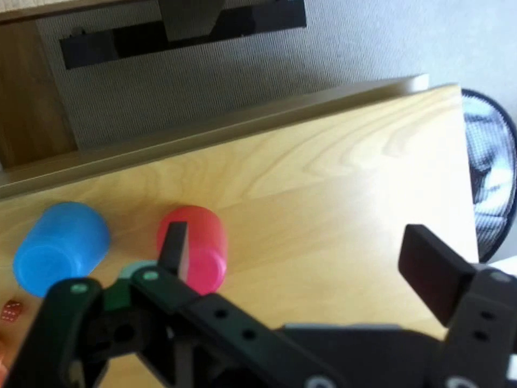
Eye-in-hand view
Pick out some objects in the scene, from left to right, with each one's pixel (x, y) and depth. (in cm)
- red die: [12, 309], 41.2 cm
- blue plastic cup: [69, 240], 33.9 cm
- red plastic cup: [207, 240], 35.4 cm

